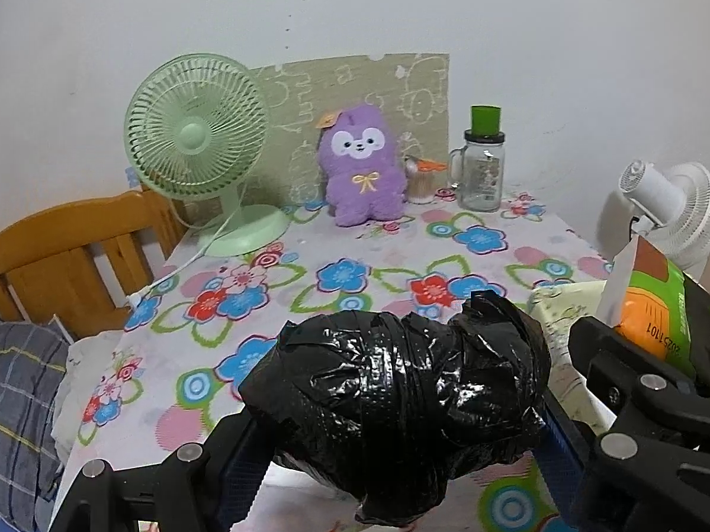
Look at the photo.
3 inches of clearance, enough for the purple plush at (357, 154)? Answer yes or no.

No.

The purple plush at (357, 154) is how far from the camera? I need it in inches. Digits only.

22.9

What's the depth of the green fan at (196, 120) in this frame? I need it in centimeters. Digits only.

38.5

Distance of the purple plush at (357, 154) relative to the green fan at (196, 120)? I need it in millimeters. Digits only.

276

